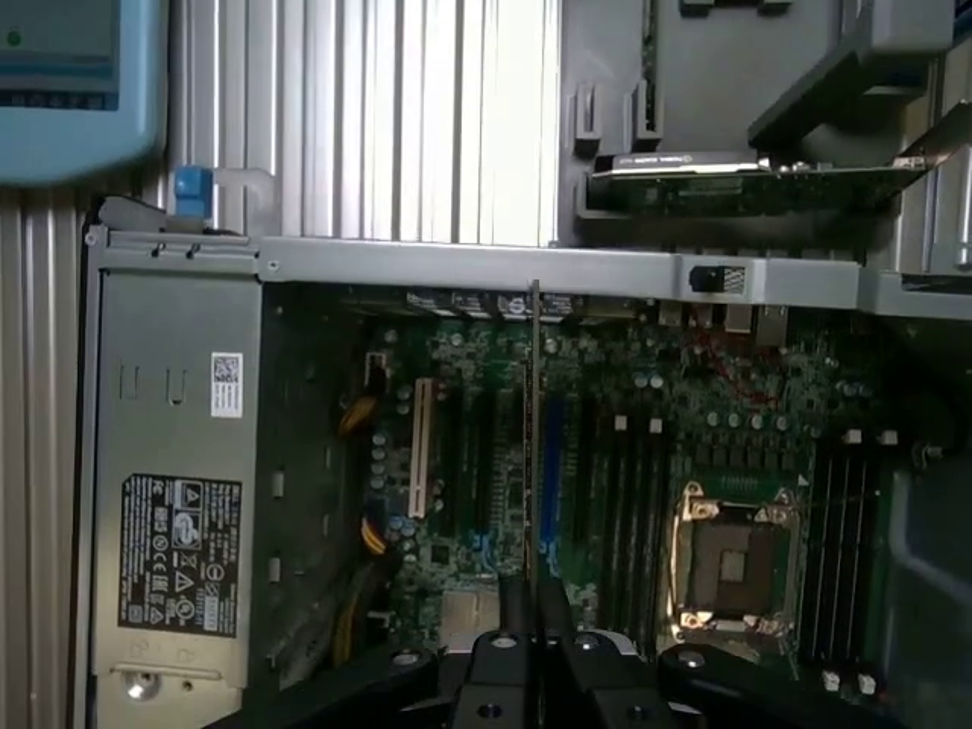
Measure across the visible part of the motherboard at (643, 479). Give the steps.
Actual span ~ 32.3 cm
Opposite edges: (363, 459), (882, 496)
Span in the image = sqrt((882 - 363)**2 + (496 - 459)**2) = 520 px
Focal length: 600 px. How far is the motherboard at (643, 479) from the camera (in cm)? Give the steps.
Distance from the camera = focal length * actual span / span in the image = 600 * 32.3 / 520 = 37.3 cm
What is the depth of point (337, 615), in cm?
31.0
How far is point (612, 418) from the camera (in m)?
0.37
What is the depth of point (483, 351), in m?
0.38
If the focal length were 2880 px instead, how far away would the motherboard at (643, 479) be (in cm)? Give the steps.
Distance from the camera = focal length * actual span / span in the image = 2880 * 32.3 / 520 = 178.9 cm
